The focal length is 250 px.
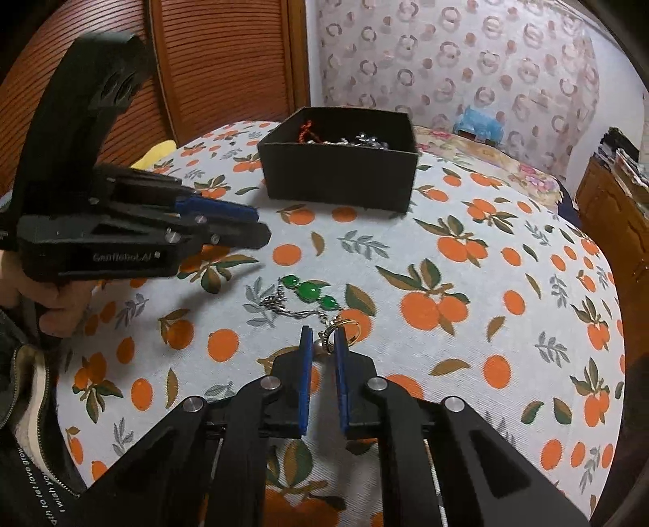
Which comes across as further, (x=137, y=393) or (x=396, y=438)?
(x=137, y=393)

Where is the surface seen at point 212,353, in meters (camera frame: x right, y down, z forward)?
(-0.065, 0.047, 0.131)

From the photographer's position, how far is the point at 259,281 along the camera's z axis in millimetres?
163

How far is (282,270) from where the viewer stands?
168 mm

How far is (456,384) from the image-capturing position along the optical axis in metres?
0.112

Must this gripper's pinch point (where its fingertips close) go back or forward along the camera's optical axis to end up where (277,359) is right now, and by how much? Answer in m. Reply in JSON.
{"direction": "back", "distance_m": 0.033}

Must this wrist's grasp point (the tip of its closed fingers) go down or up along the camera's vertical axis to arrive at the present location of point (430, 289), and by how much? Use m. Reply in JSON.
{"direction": "up", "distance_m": 0.026}

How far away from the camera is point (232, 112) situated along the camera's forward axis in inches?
34.43

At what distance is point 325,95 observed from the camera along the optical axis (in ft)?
6.156

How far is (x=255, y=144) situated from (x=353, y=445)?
36.9cm

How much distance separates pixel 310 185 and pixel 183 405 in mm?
185

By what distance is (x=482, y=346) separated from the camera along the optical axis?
0.123m

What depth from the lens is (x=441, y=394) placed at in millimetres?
110

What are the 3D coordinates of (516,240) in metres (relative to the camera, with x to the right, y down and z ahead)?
(0.177, -0.031, 0.177)

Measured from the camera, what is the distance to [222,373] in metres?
0.124

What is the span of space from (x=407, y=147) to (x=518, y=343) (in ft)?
0.657

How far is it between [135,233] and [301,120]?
23.9 cm

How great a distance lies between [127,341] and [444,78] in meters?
2.159

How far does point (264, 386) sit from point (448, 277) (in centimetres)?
13.8

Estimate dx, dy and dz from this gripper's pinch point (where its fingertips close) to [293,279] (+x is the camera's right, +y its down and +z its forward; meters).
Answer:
(-0.021, -0.033, 0.033)

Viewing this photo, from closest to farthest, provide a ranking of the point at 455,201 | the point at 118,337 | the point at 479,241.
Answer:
the point at 118,337 → the point at 479,241 → the point at 455,201

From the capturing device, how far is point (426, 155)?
0.272 m

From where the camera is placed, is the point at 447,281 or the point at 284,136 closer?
the point at 447,281

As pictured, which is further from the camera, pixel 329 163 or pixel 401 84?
pixel 401 84

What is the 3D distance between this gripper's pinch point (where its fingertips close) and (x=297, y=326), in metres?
0.021

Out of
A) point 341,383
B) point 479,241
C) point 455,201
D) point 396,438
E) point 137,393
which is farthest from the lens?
point 455,201

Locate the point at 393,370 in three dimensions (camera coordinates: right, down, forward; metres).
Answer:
(0.037, 0.051, 0.122)
